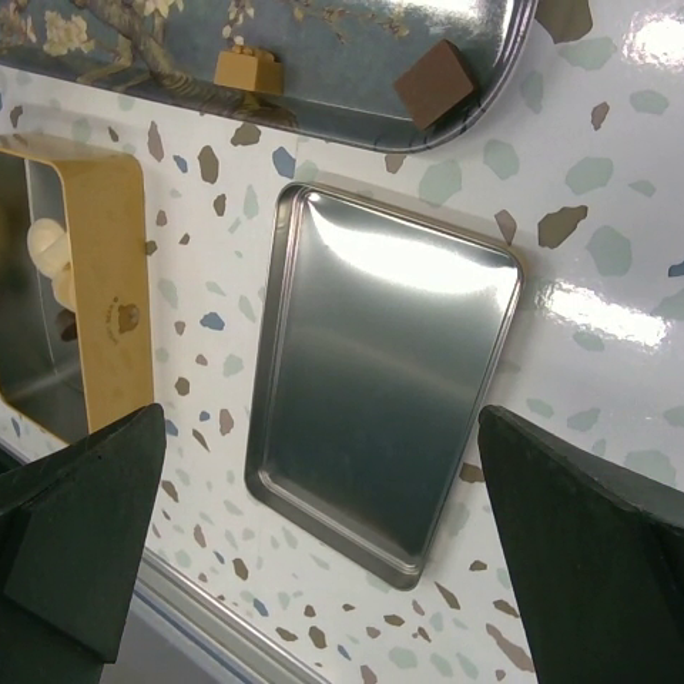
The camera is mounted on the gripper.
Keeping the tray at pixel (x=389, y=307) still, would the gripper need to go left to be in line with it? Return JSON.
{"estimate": false}
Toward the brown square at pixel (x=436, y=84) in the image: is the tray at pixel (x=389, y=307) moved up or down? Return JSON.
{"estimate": "up"}
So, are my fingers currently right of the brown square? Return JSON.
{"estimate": false}
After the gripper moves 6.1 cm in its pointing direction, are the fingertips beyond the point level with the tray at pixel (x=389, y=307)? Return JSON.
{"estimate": false}
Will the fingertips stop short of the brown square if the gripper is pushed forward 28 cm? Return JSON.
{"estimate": false}
